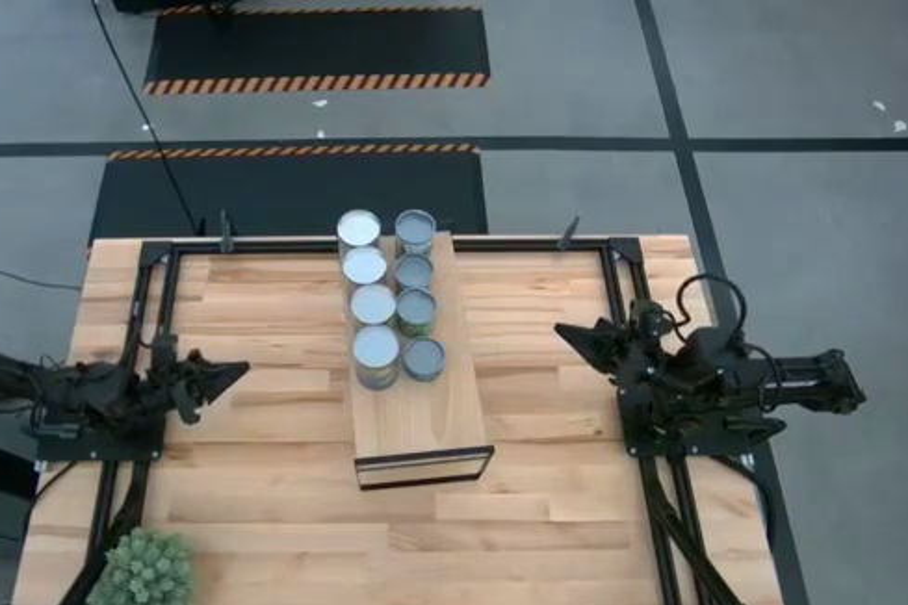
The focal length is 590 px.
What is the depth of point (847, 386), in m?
0.868
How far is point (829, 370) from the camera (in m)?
0.855
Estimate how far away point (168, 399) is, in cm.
85.0
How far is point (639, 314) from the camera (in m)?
0.801
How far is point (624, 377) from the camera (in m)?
0.756
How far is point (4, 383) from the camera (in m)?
0.866
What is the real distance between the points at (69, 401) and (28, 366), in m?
0.096
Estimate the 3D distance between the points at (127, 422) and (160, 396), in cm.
6.4
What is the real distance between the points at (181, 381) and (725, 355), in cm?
71.3
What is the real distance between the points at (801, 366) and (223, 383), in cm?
84.2
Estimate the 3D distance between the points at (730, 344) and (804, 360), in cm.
19.5
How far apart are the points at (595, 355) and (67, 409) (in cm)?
75.6
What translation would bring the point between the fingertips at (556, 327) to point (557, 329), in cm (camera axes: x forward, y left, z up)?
-0.5, -0.1, -0.3
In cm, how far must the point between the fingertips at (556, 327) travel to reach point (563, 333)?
1.4
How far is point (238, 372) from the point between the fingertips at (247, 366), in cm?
1.7
